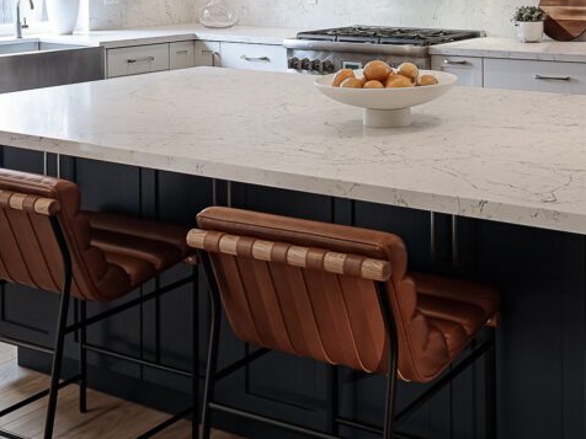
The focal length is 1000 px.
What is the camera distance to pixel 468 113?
274cm

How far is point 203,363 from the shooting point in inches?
113

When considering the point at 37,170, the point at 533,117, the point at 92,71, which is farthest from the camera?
the point at 92,71

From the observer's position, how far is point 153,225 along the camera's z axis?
276cm

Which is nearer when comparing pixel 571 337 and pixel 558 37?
pixel 571 337

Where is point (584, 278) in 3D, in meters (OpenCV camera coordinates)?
(0.62, 0.13, 2.08)

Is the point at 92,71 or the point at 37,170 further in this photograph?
the point at 92,71

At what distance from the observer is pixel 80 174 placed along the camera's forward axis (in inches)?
122

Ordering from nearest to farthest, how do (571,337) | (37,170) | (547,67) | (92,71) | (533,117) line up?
(571,337) → (533,117) → (37,170) → (547,67) → (92,71)

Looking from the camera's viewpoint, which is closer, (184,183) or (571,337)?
(571,337)

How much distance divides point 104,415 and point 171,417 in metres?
0.27

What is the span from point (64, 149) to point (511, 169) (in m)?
1.08

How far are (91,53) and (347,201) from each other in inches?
124

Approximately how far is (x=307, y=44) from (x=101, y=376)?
2574 millimetres

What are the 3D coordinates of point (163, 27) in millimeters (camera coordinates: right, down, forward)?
(-804, -1207, 6377)

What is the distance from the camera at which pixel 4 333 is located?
3.37m

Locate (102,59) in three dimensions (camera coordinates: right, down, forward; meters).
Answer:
(-0.98, -0.84, 5.34)

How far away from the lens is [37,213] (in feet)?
7.45

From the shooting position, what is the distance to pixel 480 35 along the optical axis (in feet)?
17.1

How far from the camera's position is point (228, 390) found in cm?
279

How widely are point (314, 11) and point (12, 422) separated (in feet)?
11.9

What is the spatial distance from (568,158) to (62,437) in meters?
1.64

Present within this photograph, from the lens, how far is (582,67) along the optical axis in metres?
4.37
